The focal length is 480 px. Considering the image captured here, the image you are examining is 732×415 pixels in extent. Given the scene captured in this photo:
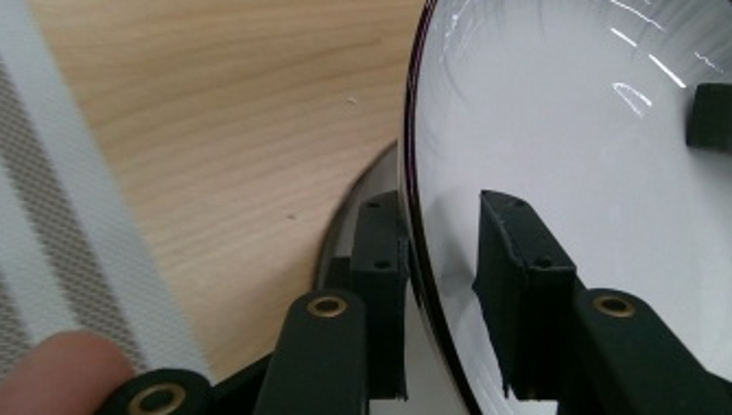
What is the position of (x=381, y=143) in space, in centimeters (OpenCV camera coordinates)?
(0.8, -3.1, 22.8)

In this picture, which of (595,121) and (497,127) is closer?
(497,127)

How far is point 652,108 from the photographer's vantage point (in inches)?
6.76

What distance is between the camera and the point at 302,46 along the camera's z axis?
0.233 m

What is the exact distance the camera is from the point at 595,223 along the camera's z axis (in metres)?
0.155

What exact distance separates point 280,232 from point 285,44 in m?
0.098

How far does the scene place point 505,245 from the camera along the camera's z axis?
80 millimetres

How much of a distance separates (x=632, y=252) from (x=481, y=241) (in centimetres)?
9.3

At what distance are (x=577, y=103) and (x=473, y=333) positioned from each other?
3.97 inches

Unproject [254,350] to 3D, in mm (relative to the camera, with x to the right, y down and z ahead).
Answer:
(-37, 48, 163)

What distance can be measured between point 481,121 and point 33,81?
0.502 feet

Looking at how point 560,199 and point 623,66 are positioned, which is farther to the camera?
point 623,66

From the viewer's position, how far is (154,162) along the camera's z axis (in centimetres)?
17.7

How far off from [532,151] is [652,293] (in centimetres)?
6.8

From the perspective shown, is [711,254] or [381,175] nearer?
[711,254]

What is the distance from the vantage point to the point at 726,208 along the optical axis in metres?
0.174

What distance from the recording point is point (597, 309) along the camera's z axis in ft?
0.216

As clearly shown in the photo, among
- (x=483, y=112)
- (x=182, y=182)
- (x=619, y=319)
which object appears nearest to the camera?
(x=619, y=319)

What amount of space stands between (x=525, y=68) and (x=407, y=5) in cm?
16.1

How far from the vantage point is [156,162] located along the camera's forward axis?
0.580ft

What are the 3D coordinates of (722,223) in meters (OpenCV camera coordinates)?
(0.138, 0.006, 0.173)

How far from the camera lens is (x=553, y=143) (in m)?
0.152

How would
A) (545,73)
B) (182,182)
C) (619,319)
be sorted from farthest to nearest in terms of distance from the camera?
(182,182) > (545,73) > (619,319)
